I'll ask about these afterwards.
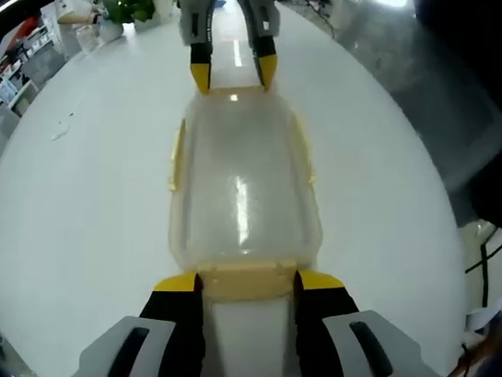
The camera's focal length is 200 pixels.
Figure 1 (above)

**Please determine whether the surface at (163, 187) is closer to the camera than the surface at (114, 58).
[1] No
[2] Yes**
[2]

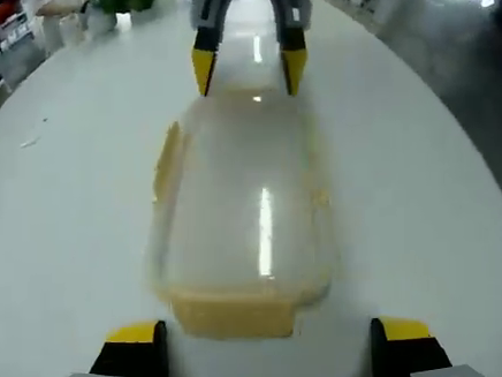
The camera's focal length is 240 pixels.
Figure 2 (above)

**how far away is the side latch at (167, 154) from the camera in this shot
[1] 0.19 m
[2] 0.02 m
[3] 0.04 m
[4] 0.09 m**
[1]

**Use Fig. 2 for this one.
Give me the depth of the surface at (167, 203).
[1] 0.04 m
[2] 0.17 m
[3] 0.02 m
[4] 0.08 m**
[2]

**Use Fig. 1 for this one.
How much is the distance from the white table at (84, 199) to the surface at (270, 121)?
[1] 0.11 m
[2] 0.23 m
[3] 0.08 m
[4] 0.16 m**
[2]

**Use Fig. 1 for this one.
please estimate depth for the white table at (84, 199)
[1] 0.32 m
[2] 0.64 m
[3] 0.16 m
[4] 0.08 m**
[3]

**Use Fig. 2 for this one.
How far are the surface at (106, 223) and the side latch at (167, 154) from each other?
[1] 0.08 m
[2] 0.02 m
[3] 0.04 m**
[1]

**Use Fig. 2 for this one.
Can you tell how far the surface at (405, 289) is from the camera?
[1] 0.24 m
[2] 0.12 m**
[2]

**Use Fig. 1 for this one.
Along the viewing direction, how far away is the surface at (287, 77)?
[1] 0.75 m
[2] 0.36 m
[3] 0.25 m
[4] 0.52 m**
[3]

